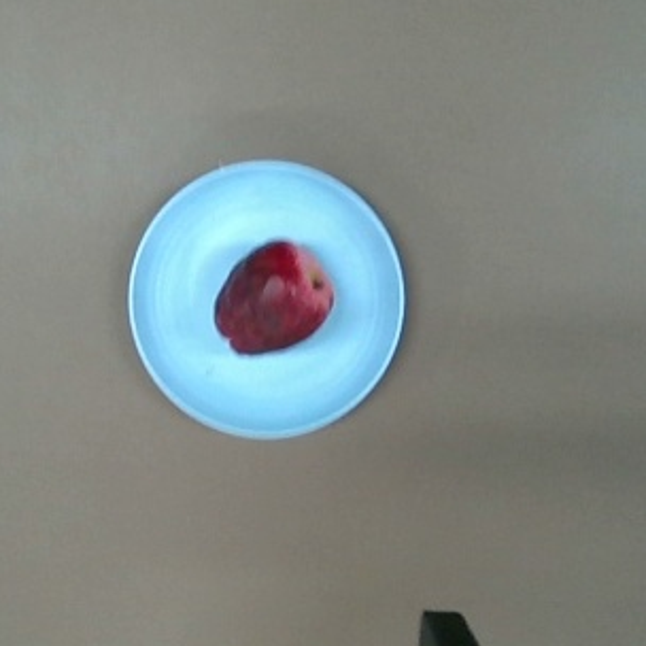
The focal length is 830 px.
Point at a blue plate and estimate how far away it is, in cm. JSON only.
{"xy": [279, 394], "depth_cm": 62.3}
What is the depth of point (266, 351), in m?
0.577
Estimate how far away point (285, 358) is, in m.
0.622
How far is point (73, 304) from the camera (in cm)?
63.6
